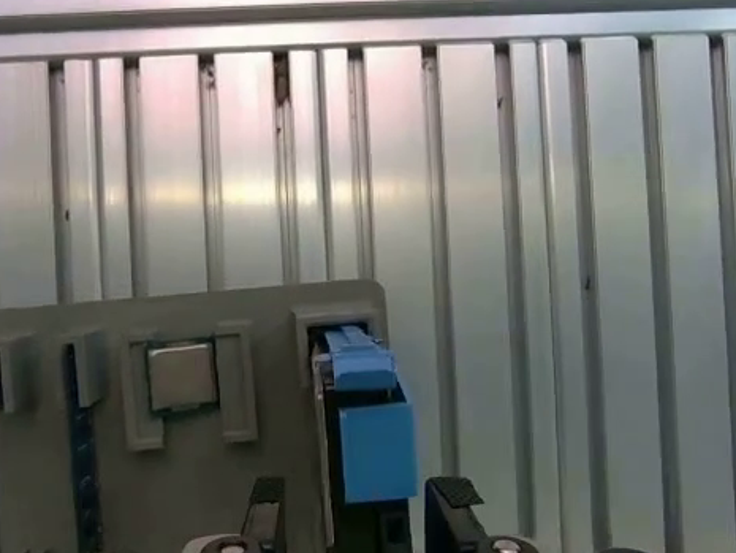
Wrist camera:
Of the pair point column 16, row 339 and point column 489, row 425, the one farther out is point column 489, row 425.
Of the pair point column 732, row 499 and the square chip @ column 181, row 376, the one farther out is point column 732, row 499.
Judging by eye, point column 630, row 246 is 35 centimetres from the camera.
The distance of the square chip @ column 181, row 376 from point column 287, row 396 is about 5 centimetres.
The distance of point column 16, row 339 from point column 489, row 425 is about 25 centimetres.
From the viewpoint of this photo, point column 309, row 257 is 33 centimetres away.
Along the camera's viewing axis, point column 491, row 360 is 34 centimetres out.
